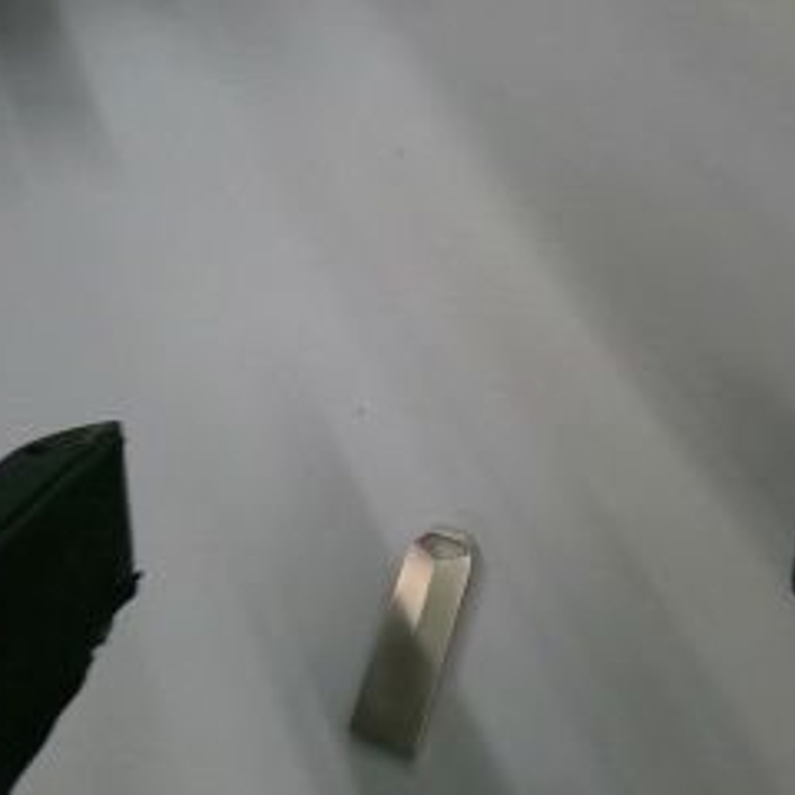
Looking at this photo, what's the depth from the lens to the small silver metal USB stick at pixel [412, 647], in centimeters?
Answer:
Roughly 12.6 cm from the viewpoint.
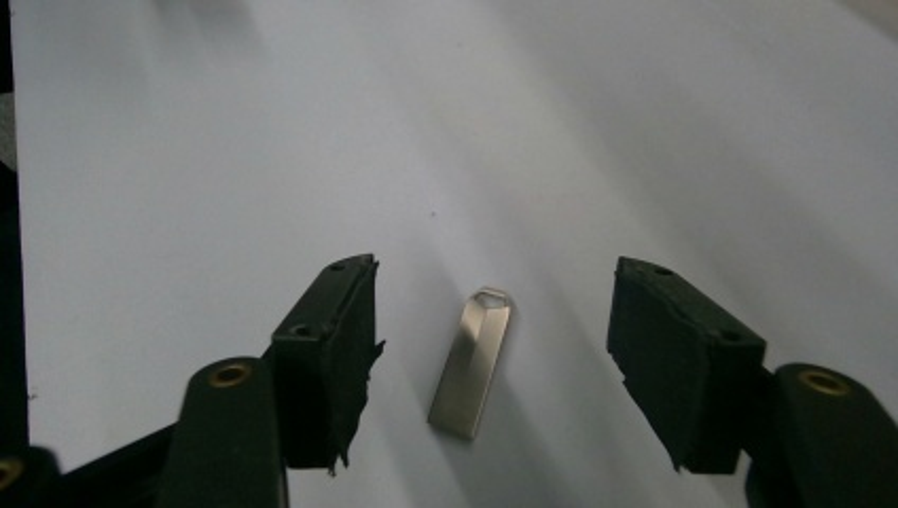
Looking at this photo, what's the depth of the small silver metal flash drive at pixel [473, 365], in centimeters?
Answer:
Roughly 11.8 cm from the viewpoint.
